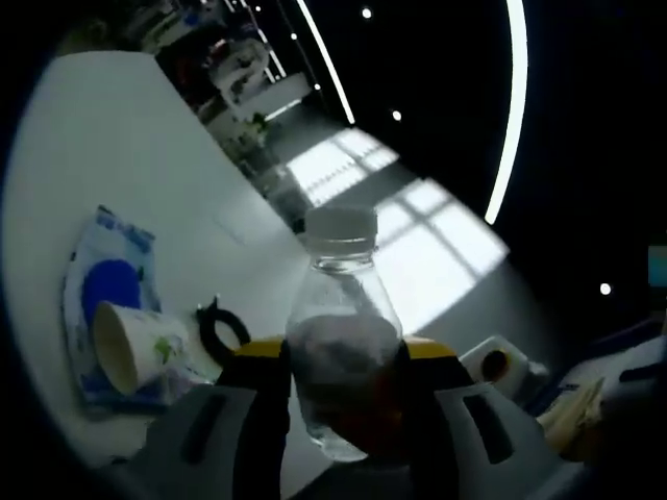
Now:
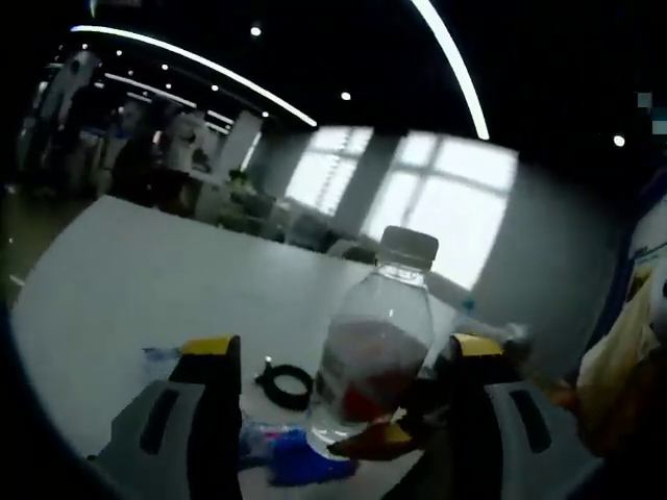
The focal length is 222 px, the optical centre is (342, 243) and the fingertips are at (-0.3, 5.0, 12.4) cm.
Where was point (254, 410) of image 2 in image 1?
[189, 348]
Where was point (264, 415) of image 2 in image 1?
[196, 358]
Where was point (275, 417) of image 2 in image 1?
[204, 364]
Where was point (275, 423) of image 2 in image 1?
[203, 373]
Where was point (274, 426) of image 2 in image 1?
[201, 376]
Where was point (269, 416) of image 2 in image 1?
[200, 361]
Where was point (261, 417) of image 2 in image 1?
[194, 360]
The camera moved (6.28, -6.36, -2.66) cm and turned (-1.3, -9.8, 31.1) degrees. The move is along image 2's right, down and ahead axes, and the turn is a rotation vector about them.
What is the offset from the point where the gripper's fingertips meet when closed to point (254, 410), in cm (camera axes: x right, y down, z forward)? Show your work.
Match in image 1: (189, 348)
Lens distortion: too large to triangulate
Depth by eye: about 24.4 cm
Right of the camera: about -13.2 cm
Down from the camera: about 25.3 cm
From the fingertips = (right, down, depth) - fingertips = (-13.2, 25.3, 24.4) - (-0.3, 5.0, 12.4) = (-12.9, 20.3, 12.0) cm
Between the fingers? no
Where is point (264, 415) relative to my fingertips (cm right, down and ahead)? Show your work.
Match in image 1: (196, 358)
Lens distortion: too large to triangulate
Depth by eye: about 24.4 cm
Right of the camera: about -11.8 cm
Down from the camera: about 25.9 cm
From the fingertips = (right, down, depth) - fingertips = (-11.8, 25.9, 24.4) - (-0.3, 5.0, 12.4) = (-11.5, 20.9, 12.0) cm
Between the fingers? no
